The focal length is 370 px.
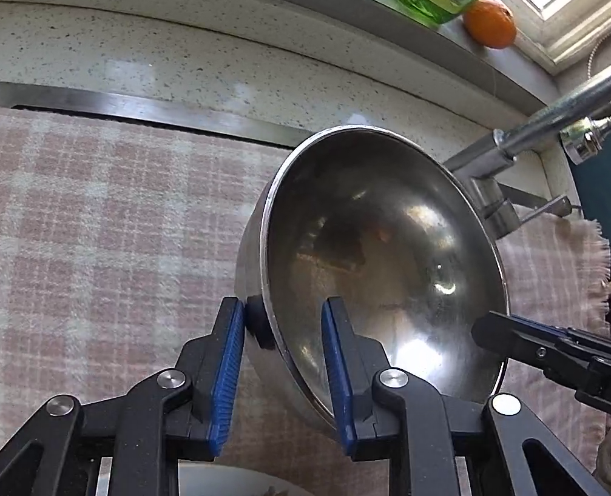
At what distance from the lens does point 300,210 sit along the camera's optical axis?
0.582ft

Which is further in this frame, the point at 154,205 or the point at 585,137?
the point at 585,137

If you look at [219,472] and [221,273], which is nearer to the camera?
[219,472]

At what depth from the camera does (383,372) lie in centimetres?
8.4

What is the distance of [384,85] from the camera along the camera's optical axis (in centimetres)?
39.0

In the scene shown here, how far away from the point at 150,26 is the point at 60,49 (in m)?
0.084

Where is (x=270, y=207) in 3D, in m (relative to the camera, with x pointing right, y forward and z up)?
(-0.012, 0.127, 0.014)

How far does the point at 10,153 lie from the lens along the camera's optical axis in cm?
16.4

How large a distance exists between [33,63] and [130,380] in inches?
9.71

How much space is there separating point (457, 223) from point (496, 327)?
63 millimetres

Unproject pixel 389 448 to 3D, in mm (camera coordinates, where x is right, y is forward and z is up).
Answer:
(18, 71, -43)

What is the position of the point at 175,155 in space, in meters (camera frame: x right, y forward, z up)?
(-0.081, 0.219, 0.057)

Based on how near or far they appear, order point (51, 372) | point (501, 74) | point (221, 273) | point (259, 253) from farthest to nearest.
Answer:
point (501, 74) → point (221, 273) → point (51, 372) → point (259, 253)

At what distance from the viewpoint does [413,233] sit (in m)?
0.202

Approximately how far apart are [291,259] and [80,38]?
258 millimetres

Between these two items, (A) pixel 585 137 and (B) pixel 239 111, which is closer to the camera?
(B) pixel 239 111

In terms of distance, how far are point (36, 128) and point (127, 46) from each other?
0.122 m

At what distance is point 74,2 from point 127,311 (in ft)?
0.896

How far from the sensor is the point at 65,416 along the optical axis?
6.1 cm

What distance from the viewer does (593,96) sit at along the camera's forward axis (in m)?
0.201

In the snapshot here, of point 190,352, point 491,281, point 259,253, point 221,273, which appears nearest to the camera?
point 190,352

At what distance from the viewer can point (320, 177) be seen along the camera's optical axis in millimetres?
180

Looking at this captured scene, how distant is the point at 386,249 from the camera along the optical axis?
0.652 feet
